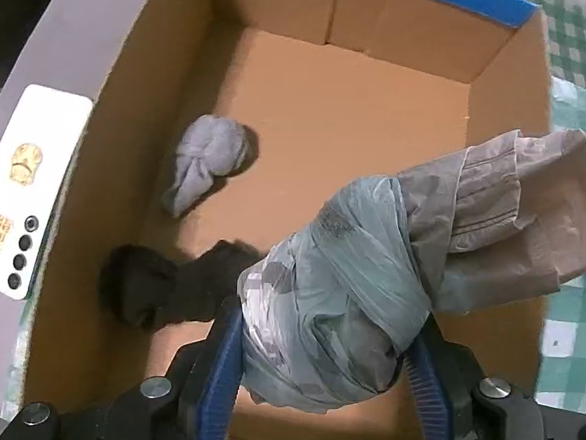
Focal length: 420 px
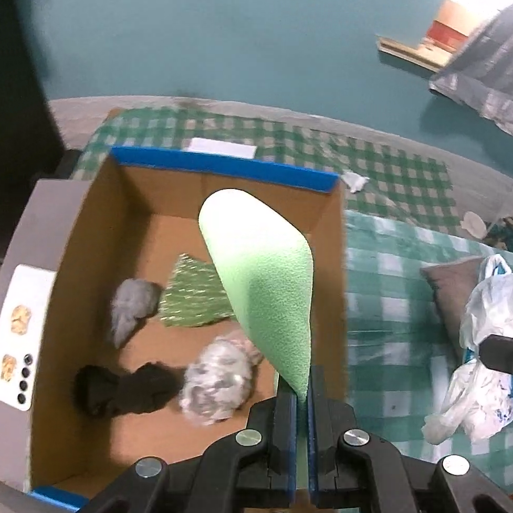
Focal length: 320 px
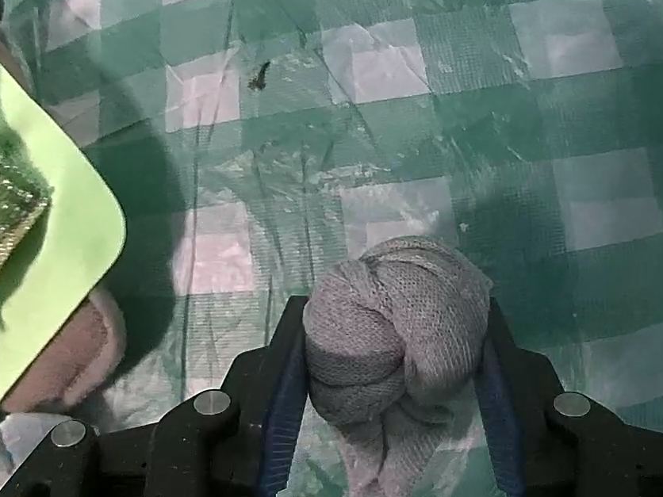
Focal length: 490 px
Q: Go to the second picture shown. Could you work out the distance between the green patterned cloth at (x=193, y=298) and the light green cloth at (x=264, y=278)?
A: Just about 22.0 centimetres.
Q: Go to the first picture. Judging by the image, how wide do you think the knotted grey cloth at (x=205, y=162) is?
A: Close to 6.2 centimetres.
